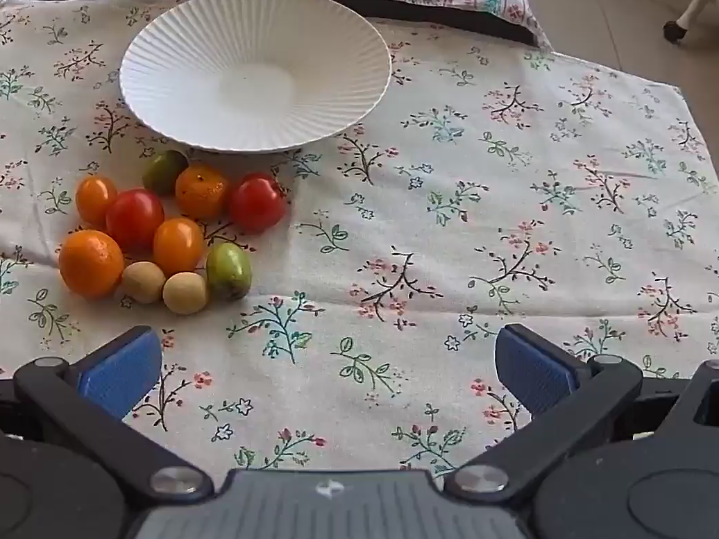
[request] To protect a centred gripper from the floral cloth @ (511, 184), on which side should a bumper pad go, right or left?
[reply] right
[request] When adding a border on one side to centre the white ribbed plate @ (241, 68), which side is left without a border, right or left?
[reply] right
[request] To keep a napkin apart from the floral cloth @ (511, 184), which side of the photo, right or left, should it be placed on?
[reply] left
